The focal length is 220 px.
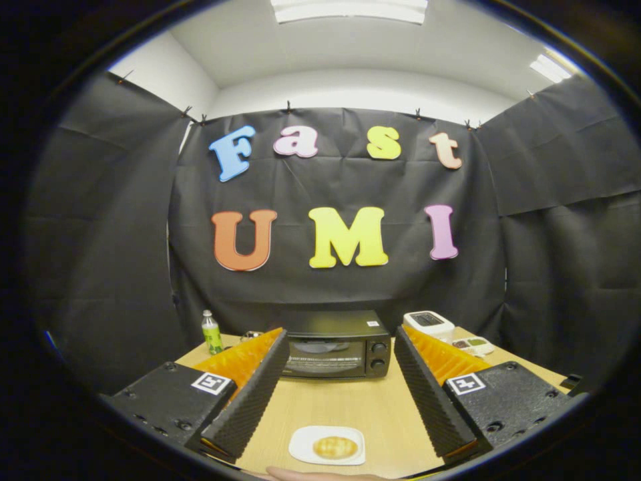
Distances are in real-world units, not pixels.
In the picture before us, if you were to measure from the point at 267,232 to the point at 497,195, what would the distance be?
4.248 feet

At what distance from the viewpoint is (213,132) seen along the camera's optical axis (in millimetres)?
1135

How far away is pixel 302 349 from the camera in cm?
48.5

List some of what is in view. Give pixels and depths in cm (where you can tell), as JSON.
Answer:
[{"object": "white plate", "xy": [328, 445]}, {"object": "black toaster oven", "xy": [336, 345], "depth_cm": 48.3}, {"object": "small green bottle", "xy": [211, 333], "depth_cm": 60.6}, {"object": "wooden table", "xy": [348, 403], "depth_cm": 39.3}, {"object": "white appliance", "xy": [429, 324], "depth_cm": 55.6}]

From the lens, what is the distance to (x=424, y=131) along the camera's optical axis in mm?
1119

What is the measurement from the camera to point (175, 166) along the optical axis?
1.012 m

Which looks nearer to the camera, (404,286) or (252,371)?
(252,371)

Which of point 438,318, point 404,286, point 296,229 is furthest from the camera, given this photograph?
point 296,229

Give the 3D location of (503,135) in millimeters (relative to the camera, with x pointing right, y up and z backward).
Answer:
(1082, 774, -818)

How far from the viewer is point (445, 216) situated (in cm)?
97.4

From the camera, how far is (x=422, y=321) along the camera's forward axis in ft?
1.936

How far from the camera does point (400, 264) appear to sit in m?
0.932

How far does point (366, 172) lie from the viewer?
106.4 cm

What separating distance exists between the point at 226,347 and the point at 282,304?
329 millimetres

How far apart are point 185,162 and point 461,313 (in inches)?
71.02

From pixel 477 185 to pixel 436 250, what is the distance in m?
0.561

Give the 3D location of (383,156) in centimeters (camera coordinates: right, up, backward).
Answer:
(33.1, 53.0, -107.9)

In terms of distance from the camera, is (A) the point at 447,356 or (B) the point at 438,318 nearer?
(A) the point at 447,356
